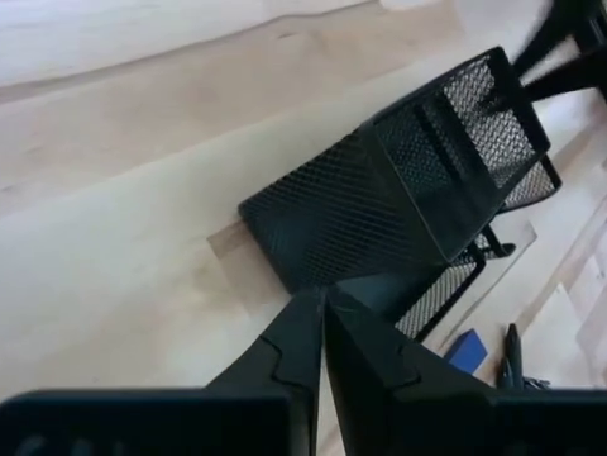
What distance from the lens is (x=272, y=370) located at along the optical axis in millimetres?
61

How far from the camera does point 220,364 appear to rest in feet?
0.677

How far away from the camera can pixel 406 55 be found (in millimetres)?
386

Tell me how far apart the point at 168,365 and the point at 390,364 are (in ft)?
0.510

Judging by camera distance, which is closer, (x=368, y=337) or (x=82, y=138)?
(x=368, y=337)

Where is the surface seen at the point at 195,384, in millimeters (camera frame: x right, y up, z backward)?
(-53, -76, -197)

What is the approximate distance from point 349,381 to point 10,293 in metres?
0.158

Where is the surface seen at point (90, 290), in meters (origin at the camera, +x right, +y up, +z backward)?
(-0.098, -0.029, -0.182)

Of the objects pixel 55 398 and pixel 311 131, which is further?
pixel 311 131

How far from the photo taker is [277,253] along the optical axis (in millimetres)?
221

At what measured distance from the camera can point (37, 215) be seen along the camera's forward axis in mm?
178

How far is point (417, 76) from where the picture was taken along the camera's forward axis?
0.388 m

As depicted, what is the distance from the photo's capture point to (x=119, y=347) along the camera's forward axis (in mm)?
182

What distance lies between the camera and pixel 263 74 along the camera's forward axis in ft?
0.917

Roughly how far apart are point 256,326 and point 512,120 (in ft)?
0.597

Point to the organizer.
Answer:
(409, 190)

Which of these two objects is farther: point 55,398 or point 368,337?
point 368,337

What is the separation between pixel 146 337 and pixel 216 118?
0.134m
